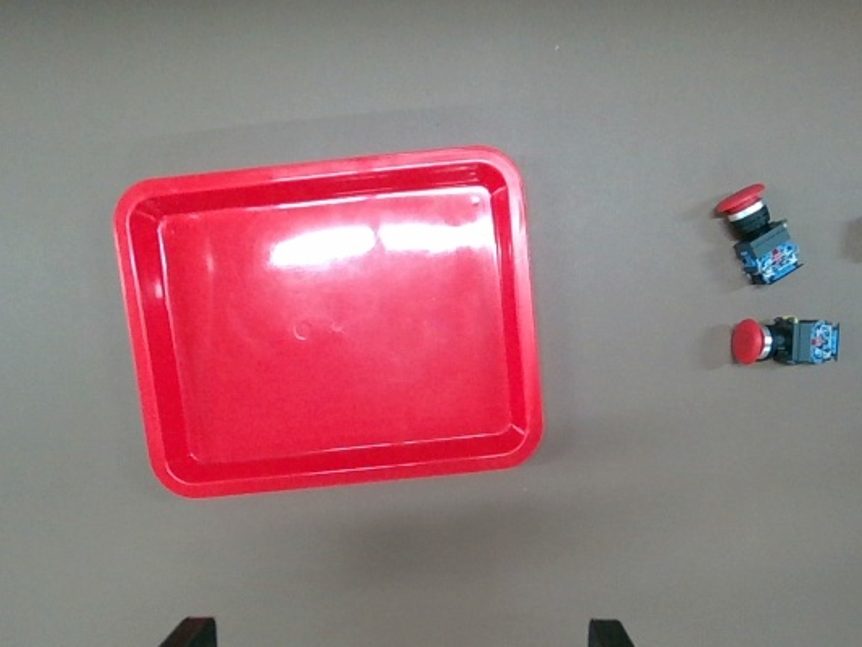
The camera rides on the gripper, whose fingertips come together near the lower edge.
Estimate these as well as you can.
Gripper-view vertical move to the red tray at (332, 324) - Up
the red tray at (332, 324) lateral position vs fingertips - Left 3.4 inches
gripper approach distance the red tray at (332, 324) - 15.1 inches
